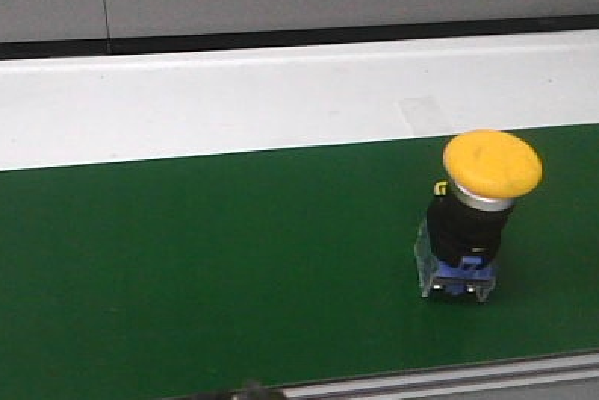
Input: the yellow button near (487,161), width
Answer in cm. Roughly is fine.
Output: 4
